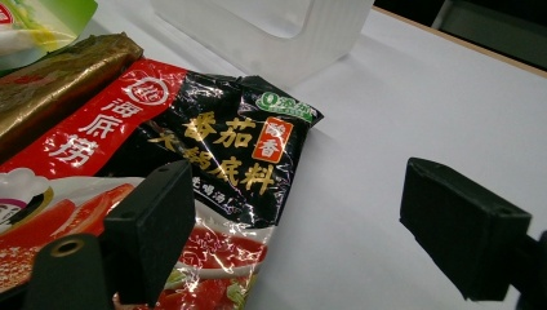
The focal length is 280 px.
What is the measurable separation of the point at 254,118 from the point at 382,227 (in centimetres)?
10.6

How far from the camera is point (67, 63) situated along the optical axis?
0.183 meters

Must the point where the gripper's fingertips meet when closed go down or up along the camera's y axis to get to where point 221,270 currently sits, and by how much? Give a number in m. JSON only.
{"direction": "down", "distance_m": 0.044}

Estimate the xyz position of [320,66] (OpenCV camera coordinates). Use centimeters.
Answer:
(4.6, -8.6, 27.3)

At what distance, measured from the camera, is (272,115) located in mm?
182

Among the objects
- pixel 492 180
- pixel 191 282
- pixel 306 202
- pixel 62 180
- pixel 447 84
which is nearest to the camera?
pixel 191 282

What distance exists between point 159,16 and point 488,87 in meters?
0.375

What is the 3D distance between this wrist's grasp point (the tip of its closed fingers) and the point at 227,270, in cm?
5.4

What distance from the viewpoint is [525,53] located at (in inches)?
52.62

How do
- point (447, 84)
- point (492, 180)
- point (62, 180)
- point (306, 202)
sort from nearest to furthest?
1. point (62, 180)
2. point (306, 202)
3. point (492, 180)
4. point (447, 84)

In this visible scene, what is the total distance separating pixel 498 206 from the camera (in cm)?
6.5

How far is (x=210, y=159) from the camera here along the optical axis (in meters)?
0.167

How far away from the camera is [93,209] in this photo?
12.2cm

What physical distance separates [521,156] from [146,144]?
0.943ft

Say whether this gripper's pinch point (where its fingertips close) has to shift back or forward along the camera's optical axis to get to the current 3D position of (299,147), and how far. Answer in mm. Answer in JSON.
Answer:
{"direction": "forward", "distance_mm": 61}

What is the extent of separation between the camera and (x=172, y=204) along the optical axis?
7.6cm

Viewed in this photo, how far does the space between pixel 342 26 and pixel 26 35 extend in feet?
0.820

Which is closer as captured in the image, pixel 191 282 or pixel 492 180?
pixel 191 282

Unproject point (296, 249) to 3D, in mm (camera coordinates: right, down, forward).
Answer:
(13, 54, 159)

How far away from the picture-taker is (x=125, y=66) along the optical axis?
0.204m

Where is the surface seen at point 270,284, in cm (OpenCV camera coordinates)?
(-0.1, 6.7, 14.5)

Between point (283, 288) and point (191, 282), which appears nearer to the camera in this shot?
point (191, 282)

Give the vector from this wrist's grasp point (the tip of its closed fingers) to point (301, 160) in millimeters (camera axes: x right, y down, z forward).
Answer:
(12, -2, 90)

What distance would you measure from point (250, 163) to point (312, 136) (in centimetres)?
7.4

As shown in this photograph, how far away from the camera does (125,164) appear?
148mm

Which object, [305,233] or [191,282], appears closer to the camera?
[191,282]

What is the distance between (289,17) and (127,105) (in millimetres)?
247
